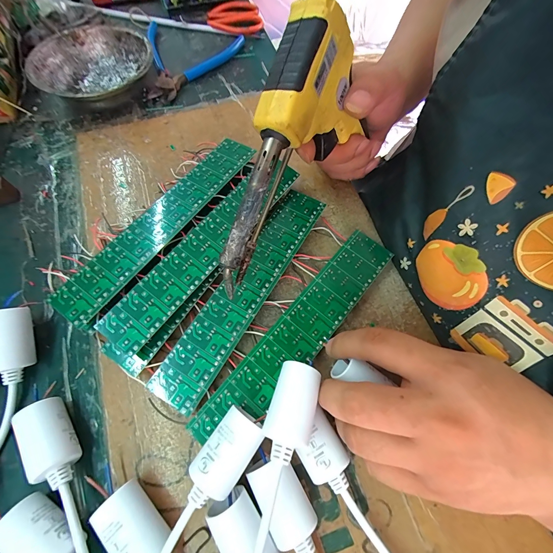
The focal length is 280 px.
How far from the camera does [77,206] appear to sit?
27.9cm

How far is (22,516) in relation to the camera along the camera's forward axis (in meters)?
0.164

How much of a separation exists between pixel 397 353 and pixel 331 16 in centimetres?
19.4

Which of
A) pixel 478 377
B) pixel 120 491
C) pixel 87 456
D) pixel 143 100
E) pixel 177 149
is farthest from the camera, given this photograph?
pixel 143 100

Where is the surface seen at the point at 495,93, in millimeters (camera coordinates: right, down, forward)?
(126, -105, 164)

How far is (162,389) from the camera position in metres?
0.199

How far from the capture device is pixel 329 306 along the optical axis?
0.739ft

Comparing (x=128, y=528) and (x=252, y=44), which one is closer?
(x=128, y=528)

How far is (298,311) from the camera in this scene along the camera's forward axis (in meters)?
0.223

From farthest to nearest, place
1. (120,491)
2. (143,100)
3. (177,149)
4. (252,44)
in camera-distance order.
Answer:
1. (252,44)
2. (143,100)
3. (177,149)
4. (120,491)

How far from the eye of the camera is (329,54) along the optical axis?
17.2cm

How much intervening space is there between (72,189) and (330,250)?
0.263 meters

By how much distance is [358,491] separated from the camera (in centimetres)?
18.9

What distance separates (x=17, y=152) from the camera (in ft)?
1.001

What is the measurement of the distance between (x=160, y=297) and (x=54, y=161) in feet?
0.727

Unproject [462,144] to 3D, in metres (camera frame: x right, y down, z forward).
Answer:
(0.119, -0.085, 0.182)

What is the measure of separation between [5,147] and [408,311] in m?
0.442

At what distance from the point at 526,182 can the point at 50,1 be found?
578 mm

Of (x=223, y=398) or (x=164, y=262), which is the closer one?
(x=223, y=398)

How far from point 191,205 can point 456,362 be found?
214mm

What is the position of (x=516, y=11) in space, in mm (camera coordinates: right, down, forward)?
(128, -141, 152)

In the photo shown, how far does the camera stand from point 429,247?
0.671ft

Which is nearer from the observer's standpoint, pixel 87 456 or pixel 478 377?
pixel 478 377
